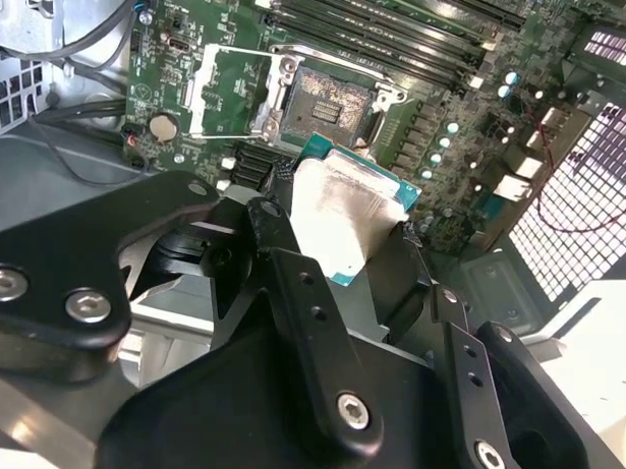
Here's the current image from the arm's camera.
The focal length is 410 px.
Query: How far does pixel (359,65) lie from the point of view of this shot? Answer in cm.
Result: It's about 27.9 cm away.
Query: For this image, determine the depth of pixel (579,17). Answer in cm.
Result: Roughly 25.9 cm from the viewpoint.
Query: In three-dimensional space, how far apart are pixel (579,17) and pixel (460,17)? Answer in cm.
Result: Just about 7.7 cm.
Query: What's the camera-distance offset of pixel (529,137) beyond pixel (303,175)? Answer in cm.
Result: Pixel (529,137) is farther by 15.4 cm.
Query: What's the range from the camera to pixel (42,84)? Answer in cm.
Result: Pixel (42,84) sits about 29.6 cm away.
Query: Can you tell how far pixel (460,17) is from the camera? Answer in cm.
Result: 25.9 cm.
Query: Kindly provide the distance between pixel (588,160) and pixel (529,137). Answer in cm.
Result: 4.6 cm
